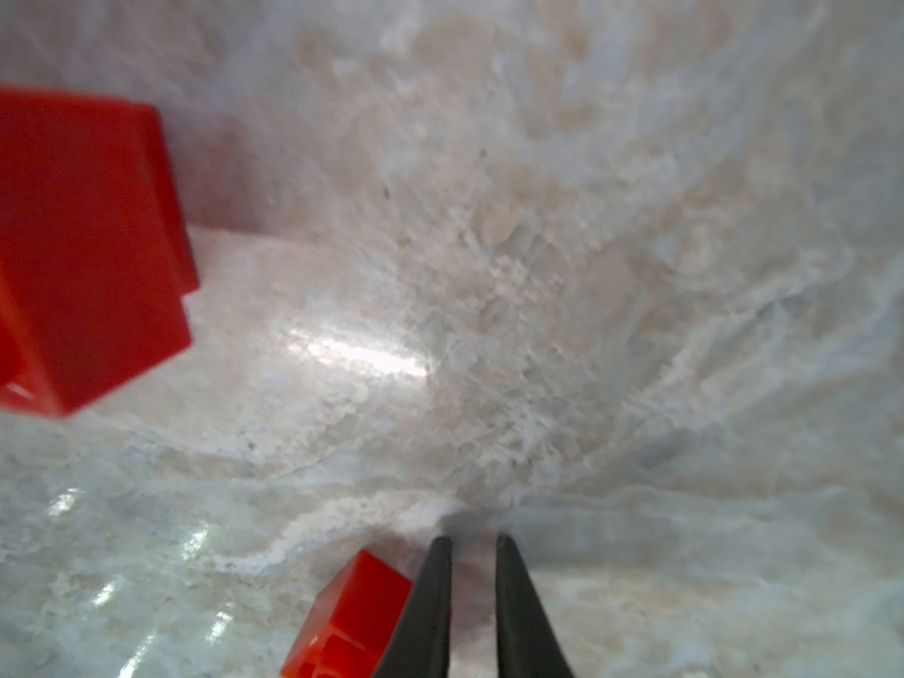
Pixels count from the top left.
In its own frame, the gripper should go toward the small red lego brick at (355, 613) by 3cm left and 1cm down.
